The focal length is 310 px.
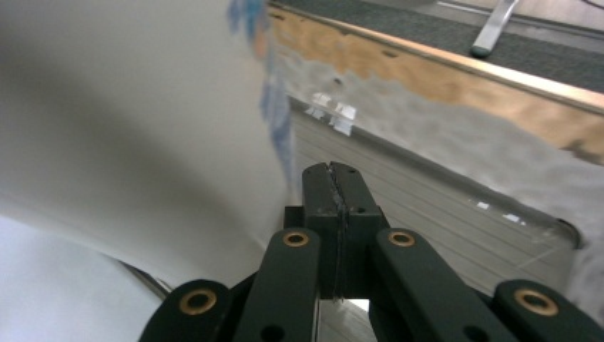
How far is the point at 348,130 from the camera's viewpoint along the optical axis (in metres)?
0.224

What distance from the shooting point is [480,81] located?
145 millimetres

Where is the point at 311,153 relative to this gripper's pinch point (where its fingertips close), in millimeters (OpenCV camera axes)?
(-2, -19, 105)

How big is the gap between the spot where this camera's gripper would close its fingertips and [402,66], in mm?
92

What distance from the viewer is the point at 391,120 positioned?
0.201m

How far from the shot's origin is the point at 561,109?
13.4 cm

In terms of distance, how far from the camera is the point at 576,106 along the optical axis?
131 mm

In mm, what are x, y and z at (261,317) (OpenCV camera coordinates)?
(-7, 24, 51)

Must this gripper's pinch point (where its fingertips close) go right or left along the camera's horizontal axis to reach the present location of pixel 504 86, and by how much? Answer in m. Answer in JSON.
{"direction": "right", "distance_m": 0.084}

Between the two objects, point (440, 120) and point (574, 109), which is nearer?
point (574, 109)

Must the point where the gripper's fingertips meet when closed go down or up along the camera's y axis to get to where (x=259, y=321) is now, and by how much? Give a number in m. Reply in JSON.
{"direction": "down", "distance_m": 0.018}

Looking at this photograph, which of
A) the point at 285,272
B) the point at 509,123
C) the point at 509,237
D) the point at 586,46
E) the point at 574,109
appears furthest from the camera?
the point at 586,46

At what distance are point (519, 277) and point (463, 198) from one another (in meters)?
0.049

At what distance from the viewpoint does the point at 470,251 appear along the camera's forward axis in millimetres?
172

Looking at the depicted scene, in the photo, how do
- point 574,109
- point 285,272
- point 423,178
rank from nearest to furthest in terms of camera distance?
1. point 285,272
2. point 574,109
3. point 423,178

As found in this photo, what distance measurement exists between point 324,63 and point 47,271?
0.711ft

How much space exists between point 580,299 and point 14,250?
0.328 m

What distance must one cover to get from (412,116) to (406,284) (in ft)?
0.486

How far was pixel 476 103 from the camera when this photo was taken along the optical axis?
154 mm

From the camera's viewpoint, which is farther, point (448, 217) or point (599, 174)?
point (448, 217)

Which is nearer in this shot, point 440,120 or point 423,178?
point 440,120

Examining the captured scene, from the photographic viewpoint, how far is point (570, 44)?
3.669 ft

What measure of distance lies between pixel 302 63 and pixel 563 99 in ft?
0.471

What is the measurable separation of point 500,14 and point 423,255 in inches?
59.09

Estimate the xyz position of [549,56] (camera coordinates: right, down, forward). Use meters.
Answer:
(0.889, -0.410, 1.103)

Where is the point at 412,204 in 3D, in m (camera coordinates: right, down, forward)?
(0.068, 0.021, 0.190)

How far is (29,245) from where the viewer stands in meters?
0.201
